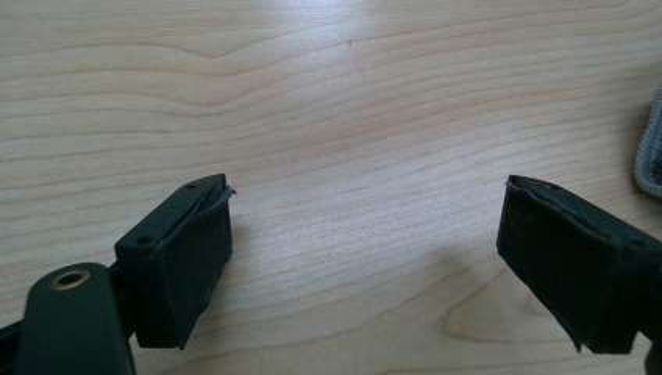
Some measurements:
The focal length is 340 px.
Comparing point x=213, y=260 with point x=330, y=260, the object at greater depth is point x=330, y=260.
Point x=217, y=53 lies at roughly 13.7 centimeters from the camera.
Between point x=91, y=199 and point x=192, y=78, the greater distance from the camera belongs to point x=192, y=78.
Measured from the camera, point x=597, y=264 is 6.2 centimeters away.
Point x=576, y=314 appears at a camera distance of 6.7 centimeters.
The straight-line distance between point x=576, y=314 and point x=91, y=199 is 13.2 centimeters.
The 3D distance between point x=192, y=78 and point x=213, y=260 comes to 8.3 centimeters.
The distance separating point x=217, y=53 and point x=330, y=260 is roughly 9.5 centimeters.
